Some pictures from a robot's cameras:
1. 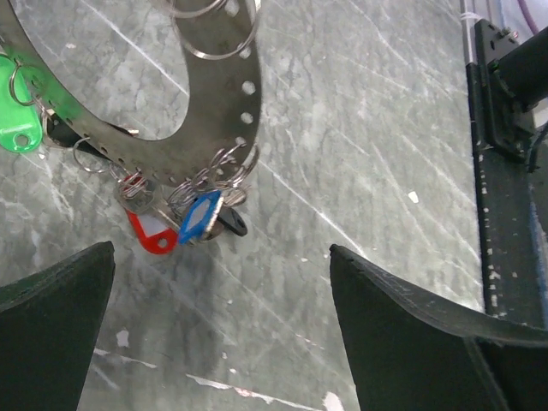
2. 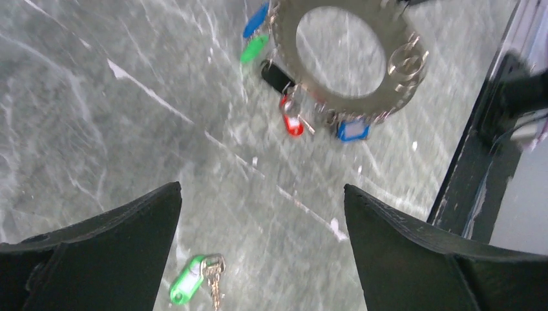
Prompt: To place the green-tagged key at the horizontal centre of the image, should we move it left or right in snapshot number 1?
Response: Right

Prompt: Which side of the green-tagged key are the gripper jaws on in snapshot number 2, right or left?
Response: Right

